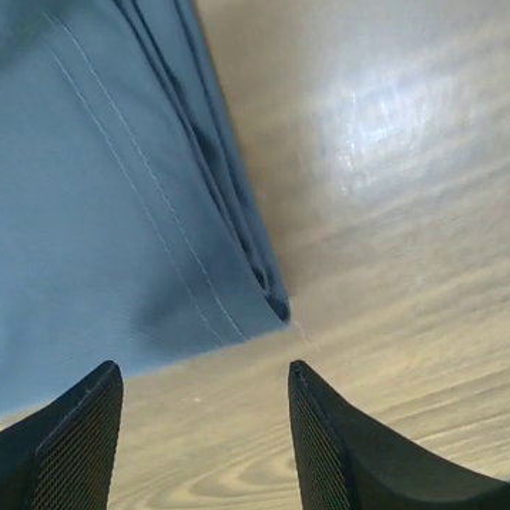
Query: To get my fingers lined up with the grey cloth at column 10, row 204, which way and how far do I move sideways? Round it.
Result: left 2 in
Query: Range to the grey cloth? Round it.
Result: 6 in
